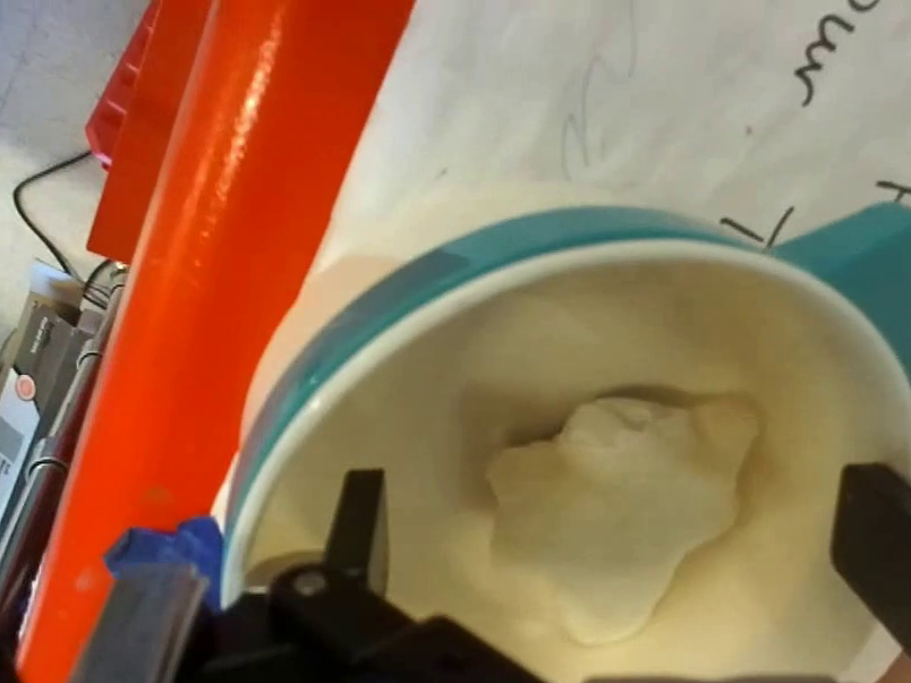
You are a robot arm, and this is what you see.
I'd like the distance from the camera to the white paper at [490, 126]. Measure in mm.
roughly 162 mm
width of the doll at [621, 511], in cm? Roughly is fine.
roughly 6 cm
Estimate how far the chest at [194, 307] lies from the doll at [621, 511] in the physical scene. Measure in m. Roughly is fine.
roughly 0.10 m
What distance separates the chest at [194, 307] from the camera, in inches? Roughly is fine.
roughly 7 in
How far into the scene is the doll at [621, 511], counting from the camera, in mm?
roughly 186 mm
